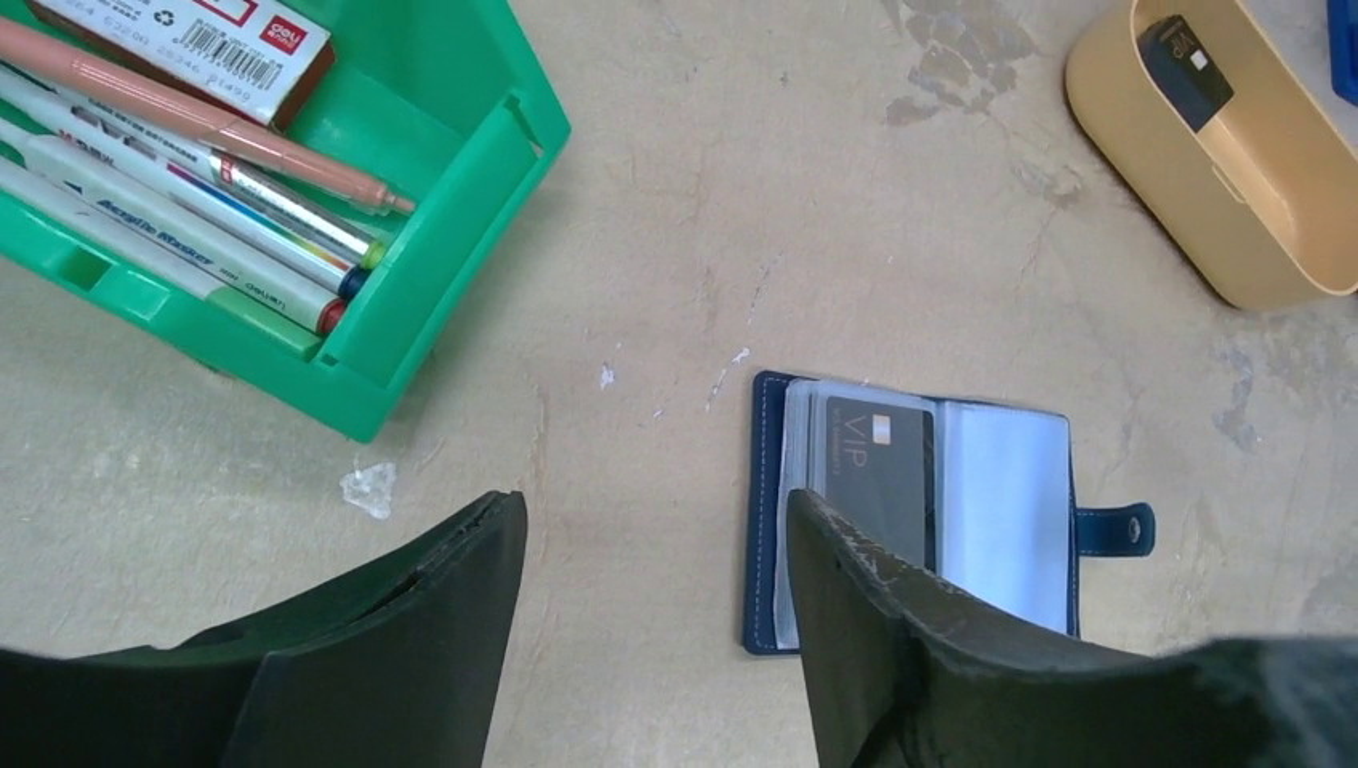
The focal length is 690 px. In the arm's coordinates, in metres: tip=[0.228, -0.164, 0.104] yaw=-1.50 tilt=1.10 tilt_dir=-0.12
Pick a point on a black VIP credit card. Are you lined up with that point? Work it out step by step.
Black VIP credit card: pixel (879, 436)
Where the gripper would land, going straight down: (568, 523)
Offset right in the picture ≈ 0.116 m
Offset up in the picture ≈ 0.034 m
Picture right, in the arm's axes = (cos(yaw), sin(yaw)) = (cos(-1.50), sin(-1.50)) = (0.071, -0.997)
Picture up, in the arm's axes = (-sin(yaw), cos(yaw)) = (0.997, 0.071)
Move = offset right * picture right + offset up * picture up = 0.116 * (0.071, -0.997) + 0.034 * (0.997, 0.071) = (0.042, -0.113) m
Goal = tip + move = (0.228, -0.164) + (0.042, -0.113) = (0.270, -0.277) m
Length of the move = sqrt(0.042^2 + (-0.113)^2) = 0.121 m
Lined up (within 0.02 m)? 0.121 >= 0.02, so no
